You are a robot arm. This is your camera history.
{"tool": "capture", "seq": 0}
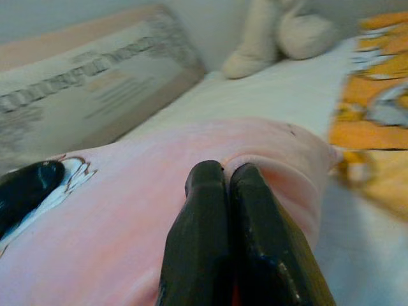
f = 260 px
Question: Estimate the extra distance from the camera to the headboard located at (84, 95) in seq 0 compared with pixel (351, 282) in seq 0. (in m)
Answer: It's 0.69 metres deeper.

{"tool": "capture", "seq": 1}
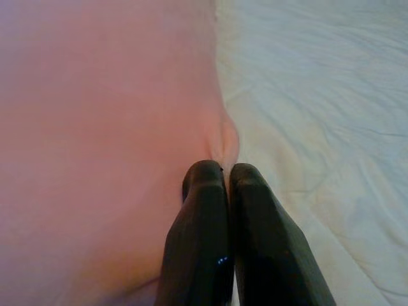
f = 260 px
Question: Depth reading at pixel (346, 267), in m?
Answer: 0.18 metres from the camera.

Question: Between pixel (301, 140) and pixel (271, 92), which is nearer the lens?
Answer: Closer: pixel (301, 140)

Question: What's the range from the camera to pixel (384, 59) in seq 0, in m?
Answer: Its depth is about 0.68 metres.

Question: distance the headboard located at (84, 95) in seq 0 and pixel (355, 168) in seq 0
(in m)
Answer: Straight line: 0.91 metres.

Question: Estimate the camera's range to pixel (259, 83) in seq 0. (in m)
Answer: Roughly 0.94 metres from the viewpoint.

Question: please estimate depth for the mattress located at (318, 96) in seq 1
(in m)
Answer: The mattress located at (318, 96) in seq 1 sits about 0.28 metres away.

